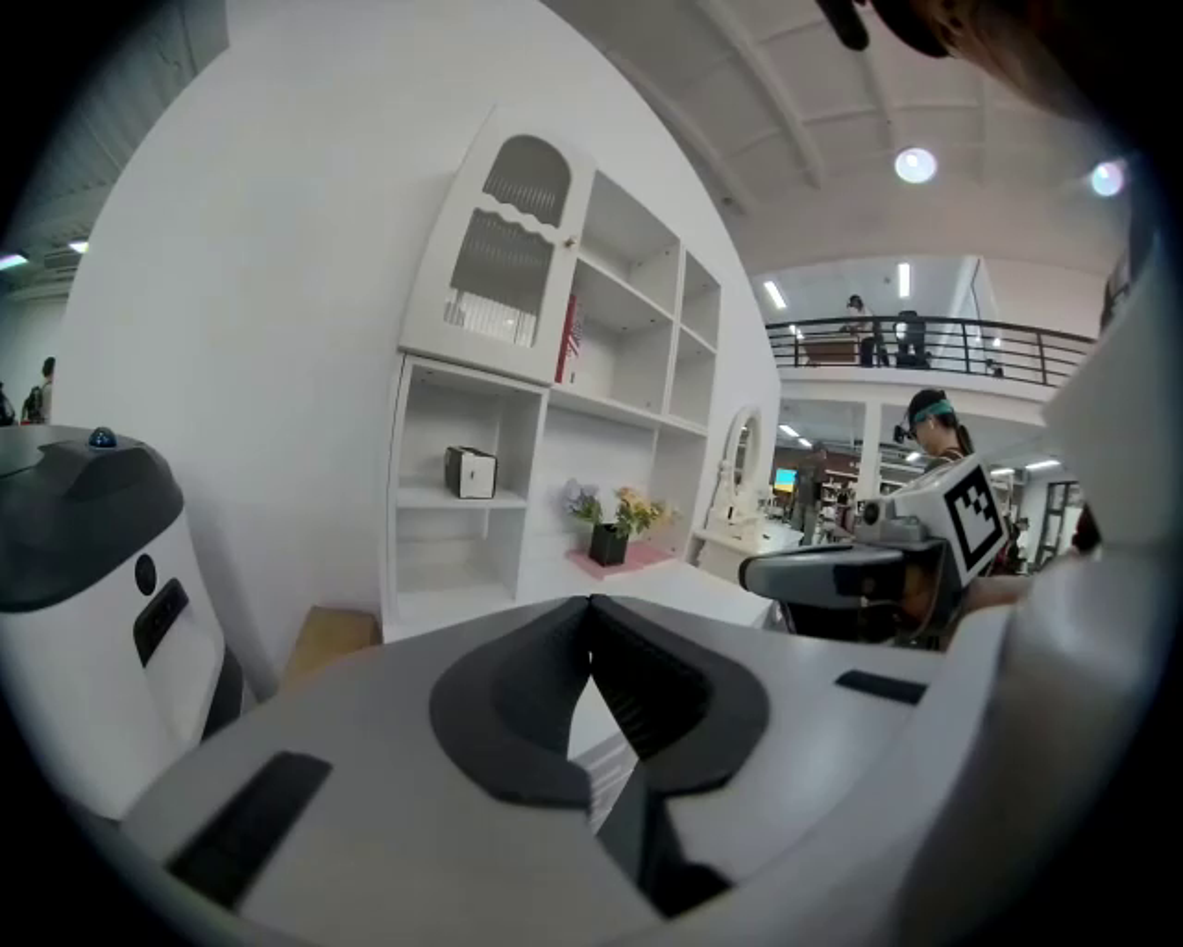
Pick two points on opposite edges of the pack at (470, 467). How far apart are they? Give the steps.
True size ≈ 9.7 cm
Edges: (470, 448), (470, 498)
Size in the image = 498 - 448 = 50 px
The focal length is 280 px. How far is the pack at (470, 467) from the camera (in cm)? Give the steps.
Depth = focal length × true size / size in the image = 280 × 9.7 / 50 = 54.3 cm
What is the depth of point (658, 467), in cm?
118.5
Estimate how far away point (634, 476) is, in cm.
115.2
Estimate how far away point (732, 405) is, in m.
1.67
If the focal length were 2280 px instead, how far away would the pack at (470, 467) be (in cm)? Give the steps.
Depth = focal length × true size / size in the image = 2280 × 9.7 / 50 = 442.3 cm
